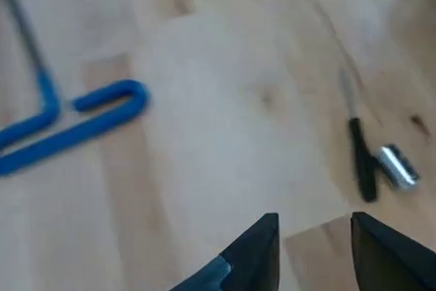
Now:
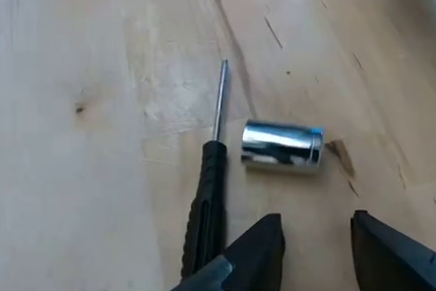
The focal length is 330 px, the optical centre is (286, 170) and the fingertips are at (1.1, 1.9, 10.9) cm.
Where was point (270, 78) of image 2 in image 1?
[372, 76]
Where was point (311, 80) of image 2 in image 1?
[396, 77]
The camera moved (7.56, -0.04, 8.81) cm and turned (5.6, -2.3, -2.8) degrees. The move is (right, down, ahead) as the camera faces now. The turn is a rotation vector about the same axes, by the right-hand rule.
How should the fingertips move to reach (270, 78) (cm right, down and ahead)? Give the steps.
In image 1: (372, 76)
Lens distortion: small
Without the rotation = (372, 76) rotated by (-5.6, 2.3, 2.8) degrees = (388, 114)
Shift in x = 388 - 270 = 118 px
Pixels from centre = 388 - 286 = 102 px
Depth = (focal length × move right - pixels from centre × move ahead) / shift = (330 × 7.56 - 102 × 8.81) / 118 = (2494.8 - 898.62) / 118 = 1596.18 / 118 = 13.5 cm
Right of the camera = (x - centre x) × depth / focal length = (270 - 286) × 13.5 / 330 = -0.7 cm
Down from the camera = (y - centre y) × depth / focal length = (78 - 170) × 13.5 / 330 = -3.8 cm
From the fingertips = (right, down, depth) - fingertips = (-0.7, -3.8, 13.5) - (1.1, 1.9, 10.9) = (-1.8, -5.7, 2.6) cm
Between the fingers? no
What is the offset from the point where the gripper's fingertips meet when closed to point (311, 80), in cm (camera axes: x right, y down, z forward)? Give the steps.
In image 1: (396, 77)
Lens distortion: small
Without the rotation = (396, 77) rotated by (-5.6, 2.3, 2.8) degrees = (412, 116)
Shift in x = 412 - 311 = 101 px
Pixels from centre = 412 - 286 = 126 px
Depth = (focal length × move right - pixels from centre × move ahead) / shift = (330 × 7.56 - 126 × 8.81) / 101 = (2494.8 - 1110.06) / 101 = 1384.74 / 101 = 13.7 cm
Right of the camera = (x - centre x) × depth / focal length = (311 - 286) × 13.7 / 330 = 1.0 cm
Down from the camera = (y - centre y) × depth / focal length = (80 - 170) × 13.7 / 330 = -3.7 cm
From the fingertips = (right, down, depth) - fingertips = (1.0, -3.7, 13.7) - (1.1, 1.9, 10.9) = (-0.1, -5.6, 2.8) cm
Between the fingers? no
